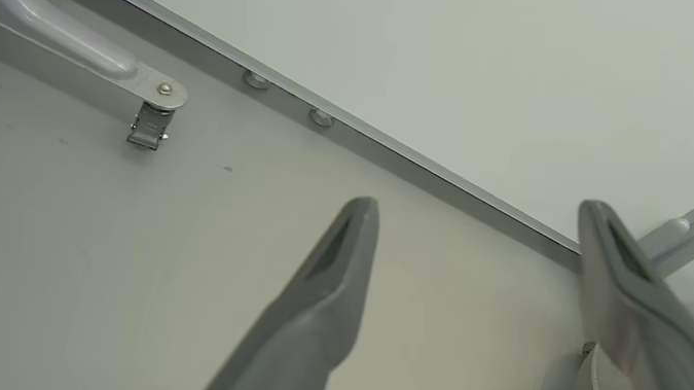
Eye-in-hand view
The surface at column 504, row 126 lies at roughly 73 centimeters from the camera.
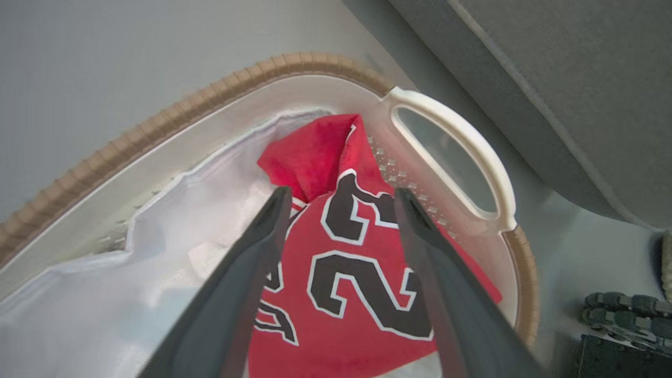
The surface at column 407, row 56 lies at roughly 39 centimeters from the camera.
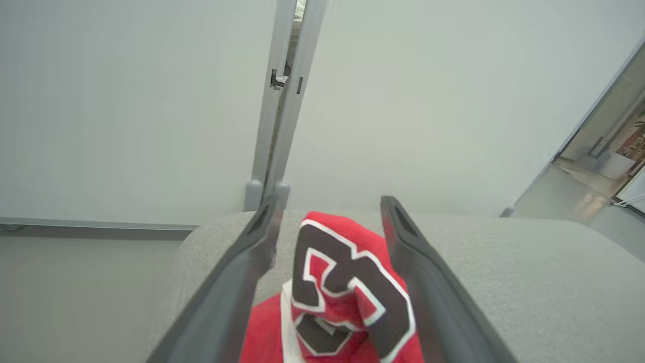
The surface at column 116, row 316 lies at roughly 52 centimeters from the camera.
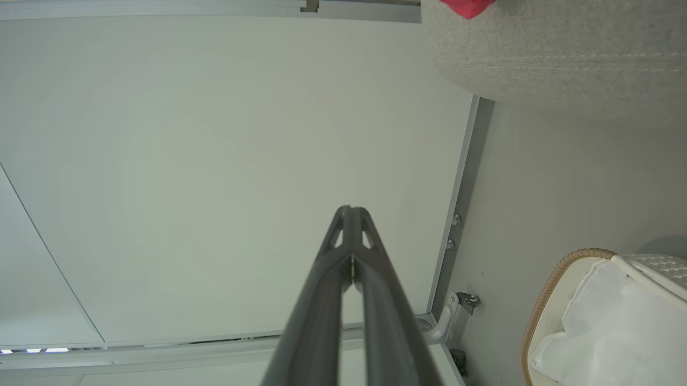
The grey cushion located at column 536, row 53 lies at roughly 18 centimeters from the camera.
